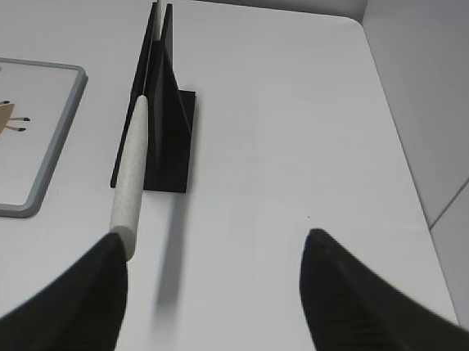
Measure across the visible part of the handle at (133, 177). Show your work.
Physical size: about 1.8 cm
Opposite edges: (118, 176), (143, 179)
Size in pixels = sqrt((143 - 118)^2 + (179 - 176)^2) = 25 px
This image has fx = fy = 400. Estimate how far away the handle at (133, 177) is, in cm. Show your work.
Distance from the camera = focal length * physical size / size in pixels = 400 * 1.8 / 25 = 28.8 cm
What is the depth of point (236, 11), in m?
0.637
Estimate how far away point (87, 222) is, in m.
0.389
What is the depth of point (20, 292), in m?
0.342
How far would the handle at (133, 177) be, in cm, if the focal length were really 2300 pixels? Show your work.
Distance from the camera = focal length * physical size / size in pixels = 2300 * 1.8 / 25 = 165.6 cm
